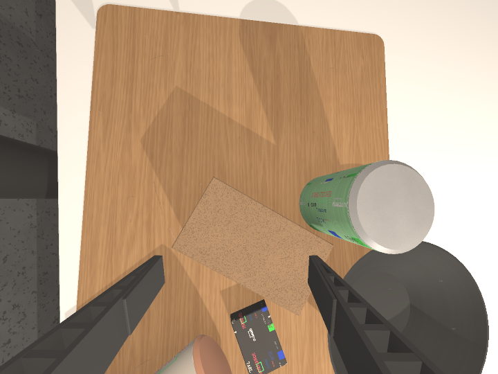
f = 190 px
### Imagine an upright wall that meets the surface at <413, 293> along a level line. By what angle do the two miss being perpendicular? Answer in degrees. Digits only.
40

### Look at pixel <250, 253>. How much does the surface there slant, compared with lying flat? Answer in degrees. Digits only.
0

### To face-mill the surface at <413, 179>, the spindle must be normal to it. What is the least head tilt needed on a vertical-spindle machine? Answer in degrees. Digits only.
0

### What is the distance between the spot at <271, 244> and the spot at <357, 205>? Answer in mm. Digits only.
84

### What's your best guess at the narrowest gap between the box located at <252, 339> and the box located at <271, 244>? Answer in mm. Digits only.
21

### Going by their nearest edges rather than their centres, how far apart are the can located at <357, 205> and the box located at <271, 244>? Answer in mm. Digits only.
9

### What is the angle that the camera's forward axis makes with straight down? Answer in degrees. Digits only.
8

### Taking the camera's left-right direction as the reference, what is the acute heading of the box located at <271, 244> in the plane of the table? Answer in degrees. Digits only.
29

